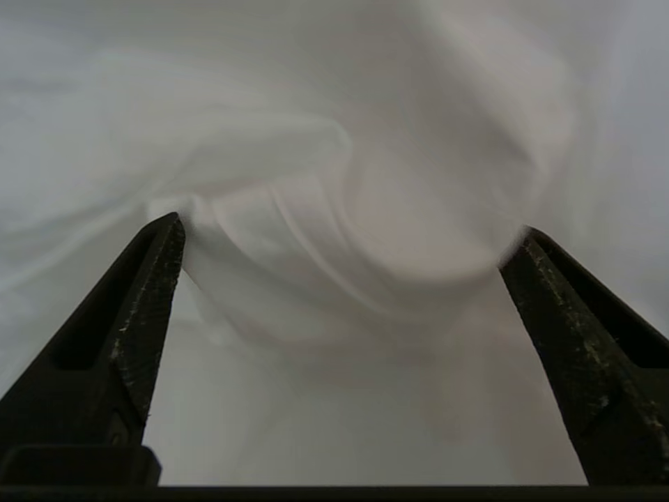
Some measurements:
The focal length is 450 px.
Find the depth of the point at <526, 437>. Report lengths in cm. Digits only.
14.7
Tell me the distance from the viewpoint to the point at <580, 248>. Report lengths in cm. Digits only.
14.0
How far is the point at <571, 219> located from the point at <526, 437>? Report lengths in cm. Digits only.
7.0
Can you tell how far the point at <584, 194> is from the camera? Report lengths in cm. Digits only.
14.1
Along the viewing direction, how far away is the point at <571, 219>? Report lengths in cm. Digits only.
14.1
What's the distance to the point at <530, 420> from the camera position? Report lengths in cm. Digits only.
14.7
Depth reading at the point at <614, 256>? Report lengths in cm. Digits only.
13.8
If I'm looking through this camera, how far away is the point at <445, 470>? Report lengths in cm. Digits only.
15.5
